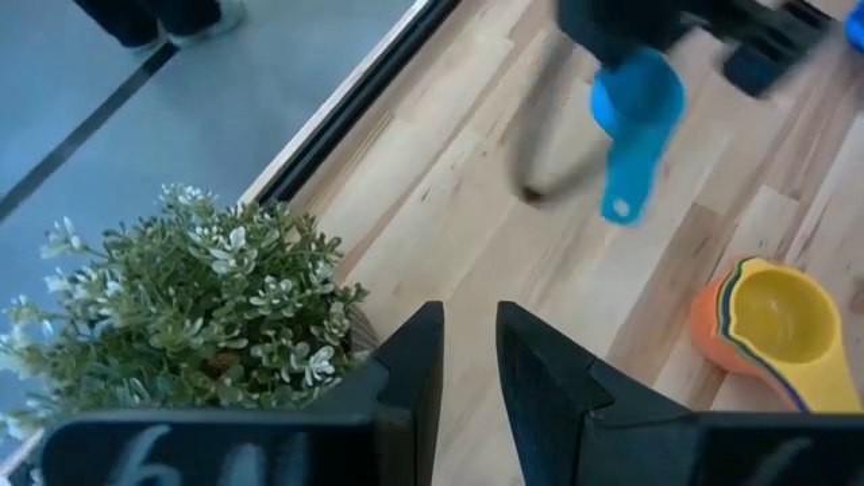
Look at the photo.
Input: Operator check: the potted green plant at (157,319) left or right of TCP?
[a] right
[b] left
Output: [b] left
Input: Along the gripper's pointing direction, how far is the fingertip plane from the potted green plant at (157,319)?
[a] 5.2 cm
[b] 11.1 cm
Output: [a] 5.2 cm
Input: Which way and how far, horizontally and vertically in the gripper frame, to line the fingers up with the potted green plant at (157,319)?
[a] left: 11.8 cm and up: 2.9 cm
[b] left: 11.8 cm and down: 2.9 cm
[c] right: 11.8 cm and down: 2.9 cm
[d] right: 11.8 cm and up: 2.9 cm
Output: [b] left: 11.8 cm and down: 2.9 cm
